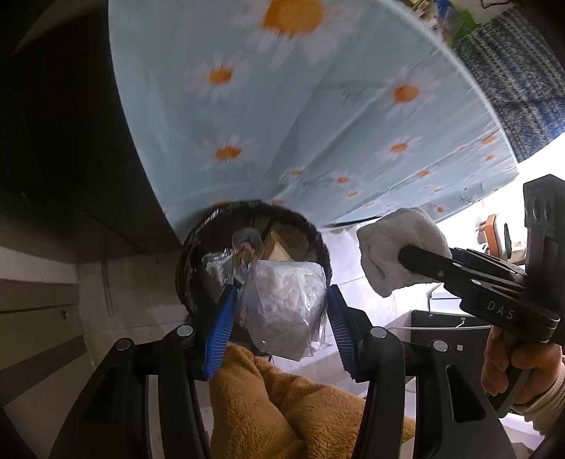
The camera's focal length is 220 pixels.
the surface at (296, 136) camera range	17.2 centimeters
measured depth of the surface at (446, 324)	87.3 centimeters
distance to the surface at (241, 219) minus distance to the surface at (153, 114)	27.8 centimeters
the surface at (164, 154)/the surface at (97, 278) farther from lens	the surface at (97, 278)
the surface at (374, 340) camera range	6.9 centimeters
